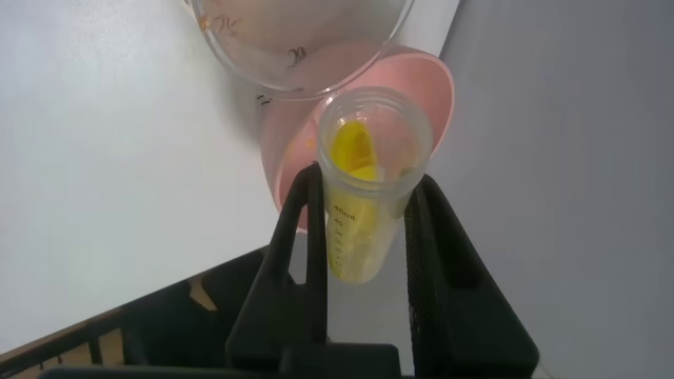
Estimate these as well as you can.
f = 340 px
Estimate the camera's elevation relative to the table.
19.7 centimeters
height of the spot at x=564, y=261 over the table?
19.5 centimeters
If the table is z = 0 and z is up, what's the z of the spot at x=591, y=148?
15.3 centimeters
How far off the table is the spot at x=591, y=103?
13.4 centimeters
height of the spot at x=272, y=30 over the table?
0.0 centimeters
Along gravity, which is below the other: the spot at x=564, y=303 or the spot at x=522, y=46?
the spot at x=522, y=46
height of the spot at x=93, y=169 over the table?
0.0 centimeters
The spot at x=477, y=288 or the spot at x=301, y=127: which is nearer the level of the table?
the spot at x=301, y=127
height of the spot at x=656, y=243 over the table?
22.2 centimeters
